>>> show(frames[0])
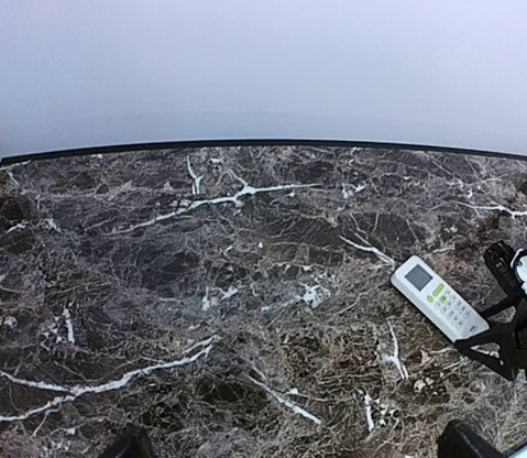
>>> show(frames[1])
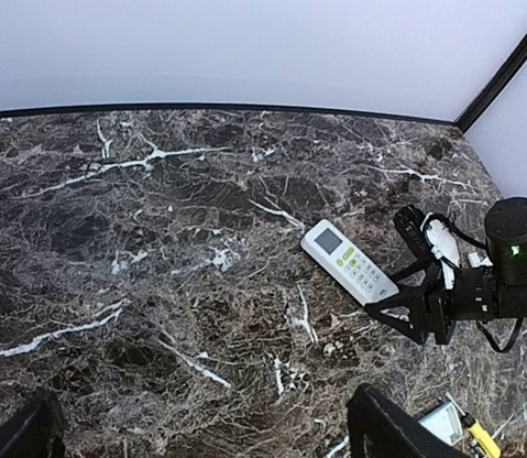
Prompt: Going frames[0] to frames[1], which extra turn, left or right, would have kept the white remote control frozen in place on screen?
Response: left

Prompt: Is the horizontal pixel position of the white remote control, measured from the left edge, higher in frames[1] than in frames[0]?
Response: no

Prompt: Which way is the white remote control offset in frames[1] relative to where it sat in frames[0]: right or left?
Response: left

